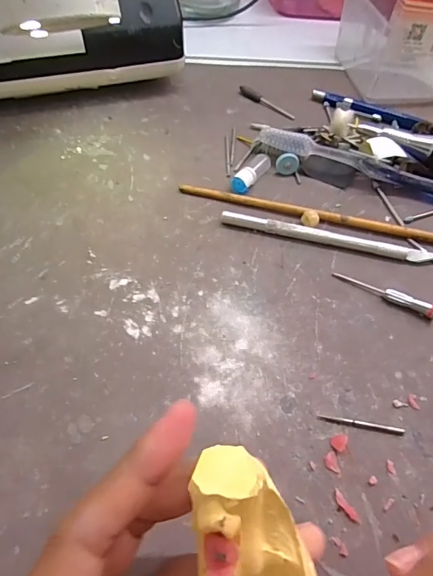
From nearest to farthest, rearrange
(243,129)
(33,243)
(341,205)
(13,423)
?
(13,423), (33,243), (341,205), (243,129)

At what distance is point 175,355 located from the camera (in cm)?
21.3

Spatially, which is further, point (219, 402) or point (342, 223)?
point (342, 223)

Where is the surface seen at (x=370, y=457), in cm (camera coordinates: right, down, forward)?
(7.1, 7.9, 19.4)

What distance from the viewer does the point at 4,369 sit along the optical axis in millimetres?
201

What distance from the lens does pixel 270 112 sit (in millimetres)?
334

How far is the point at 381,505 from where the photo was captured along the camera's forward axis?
0.598 feet

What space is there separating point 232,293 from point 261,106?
7.18 inches

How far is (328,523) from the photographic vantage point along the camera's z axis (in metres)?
0.177

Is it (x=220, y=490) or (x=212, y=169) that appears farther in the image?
(x=212, y=169)

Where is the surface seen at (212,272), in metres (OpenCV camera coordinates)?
(-0.003, -0.009, 0.243)

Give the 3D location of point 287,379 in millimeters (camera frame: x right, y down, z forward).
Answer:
(36, 46, 211)

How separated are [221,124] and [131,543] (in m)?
0.281

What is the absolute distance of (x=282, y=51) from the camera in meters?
0.404

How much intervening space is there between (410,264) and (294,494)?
15.4 cm

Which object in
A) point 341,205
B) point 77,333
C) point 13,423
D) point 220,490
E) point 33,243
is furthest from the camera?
point 341,205

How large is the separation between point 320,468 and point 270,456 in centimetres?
2.3

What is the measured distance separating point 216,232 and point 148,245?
0.043 meters

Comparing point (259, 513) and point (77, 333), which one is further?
point (77, 333)

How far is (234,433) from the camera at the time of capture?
19.5 cm

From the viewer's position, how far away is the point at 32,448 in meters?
0.183

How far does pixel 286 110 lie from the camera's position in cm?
33.7

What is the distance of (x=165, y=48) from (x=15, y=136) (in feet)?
0.410
